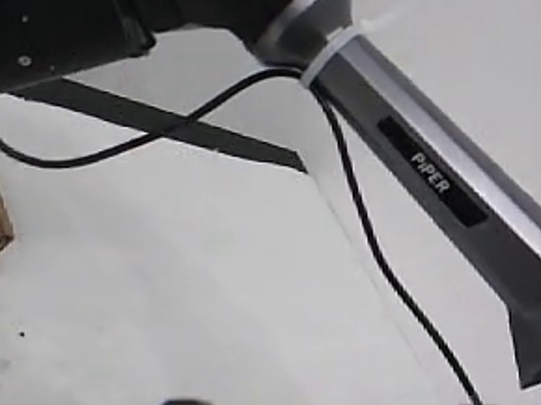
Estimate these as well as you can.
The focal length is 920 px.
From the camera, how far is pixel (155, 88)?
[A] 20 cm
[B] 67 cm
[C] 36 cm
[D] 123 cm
D
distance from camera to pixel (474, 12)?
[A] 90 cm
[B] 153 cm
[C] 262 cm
A
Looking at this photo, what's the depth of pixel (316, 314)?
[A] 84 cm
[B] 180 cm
A
